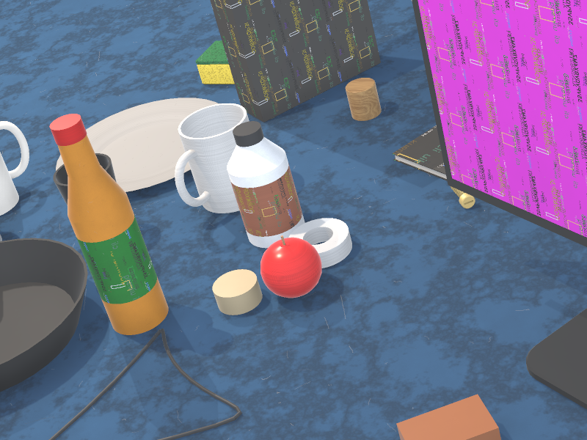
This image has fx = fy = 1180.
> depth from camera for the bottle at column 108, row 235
~1.12 metres
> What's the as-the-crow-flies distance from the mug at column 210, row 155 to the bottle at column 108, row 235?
~0.21 metres
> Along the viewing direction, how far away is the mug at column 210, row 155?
~1.30 metres
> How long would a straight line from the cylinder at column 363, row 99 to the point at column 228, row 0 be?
~0.20 metres
